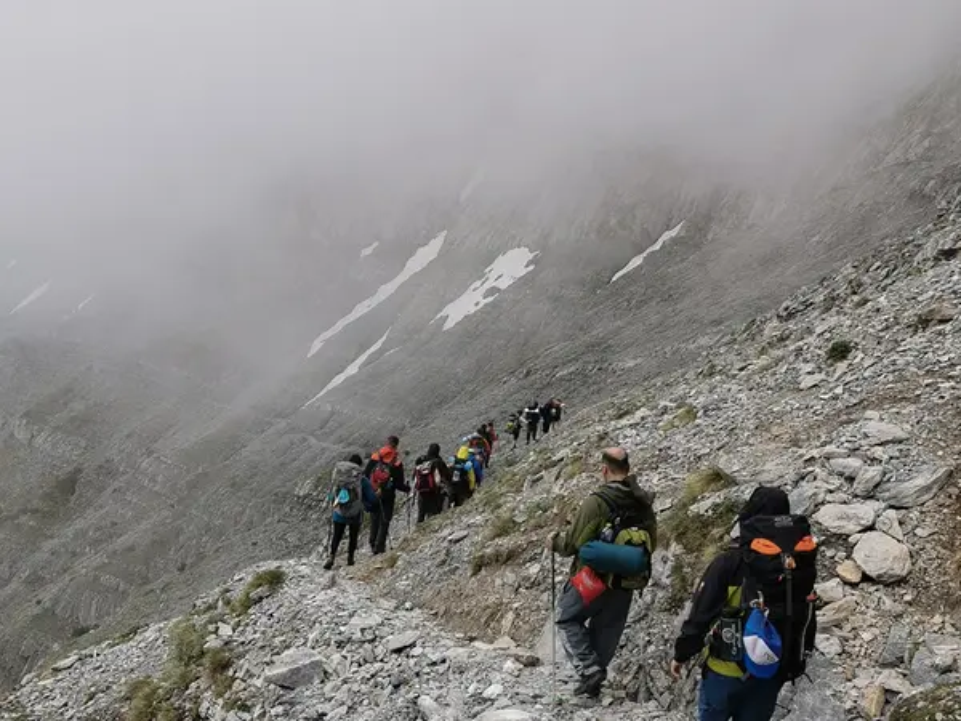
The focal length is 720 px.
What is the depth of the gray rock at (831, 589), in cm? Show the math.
Edges: (816, 593), (844, 584)
Actual size ≈ 29.6 cm
Size in the image = √((844 - 816)² + (593 - 584)²) = 29 px
Depth = focal length · actual size / size in the image = 720 · 29.6 / 29 = 734.9 cm
